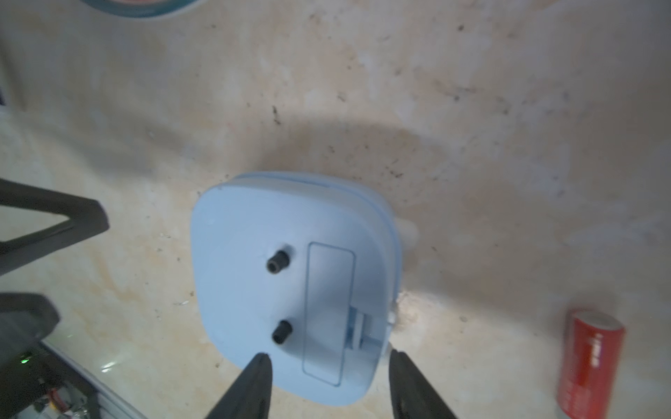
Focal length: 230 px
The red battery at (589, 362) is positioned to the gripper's right.
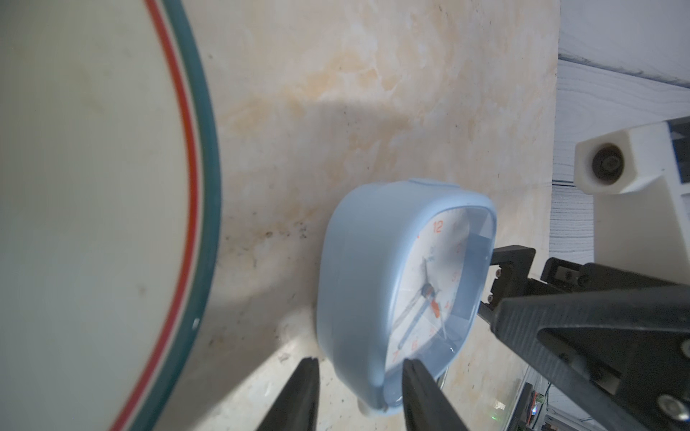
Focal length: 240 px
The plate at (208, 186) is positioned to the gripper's left.
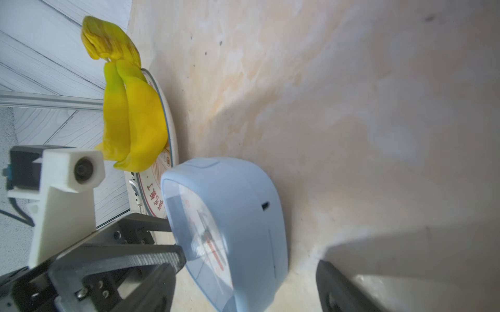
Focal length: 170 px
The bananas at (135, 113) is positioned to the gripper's left.
